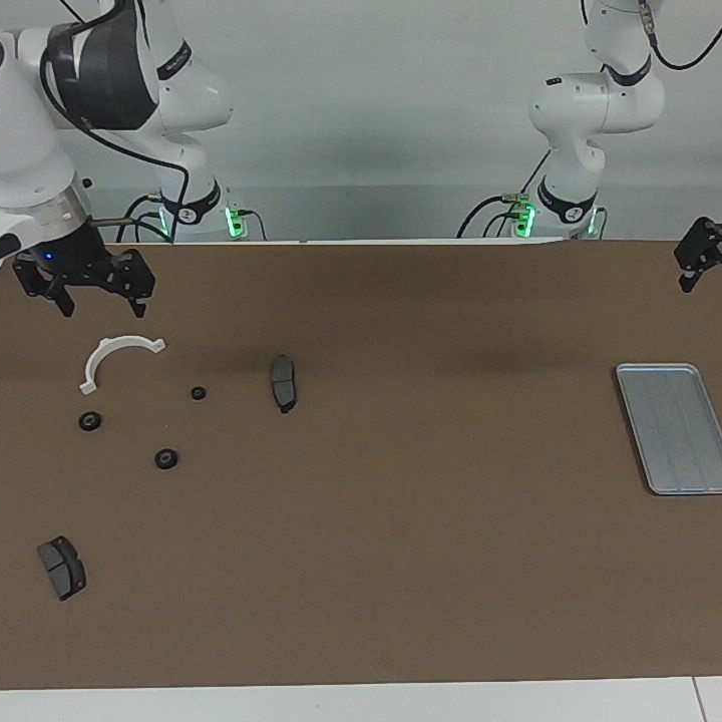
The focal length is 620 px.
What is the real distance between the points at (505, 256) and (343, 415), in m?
0.490
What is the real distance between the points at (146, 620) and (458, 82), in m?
1.464
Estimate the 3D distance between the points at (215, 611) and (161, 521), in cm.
15.7
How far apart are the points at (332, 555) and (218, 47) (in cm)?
130.1
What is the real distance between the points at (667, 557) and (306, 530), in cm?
52.0
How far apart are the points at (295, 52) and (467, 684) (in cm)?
146.2
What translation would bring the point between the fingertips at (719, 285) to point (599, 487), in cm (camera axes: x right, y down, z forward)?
-8.5, 28.8, 18.4
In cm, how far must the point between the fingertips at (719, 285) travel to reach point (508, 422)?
38.0
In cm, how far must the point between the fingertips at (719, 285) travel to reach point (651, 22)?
38.1
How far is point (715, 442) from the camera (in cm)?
98.7
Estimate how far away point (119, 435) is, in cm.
97.7
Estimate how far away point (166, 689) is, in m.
0.773
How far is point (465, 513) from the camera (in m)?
0.913
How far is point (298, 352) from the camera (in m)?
1.082
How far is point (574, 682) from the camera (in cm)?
78.4
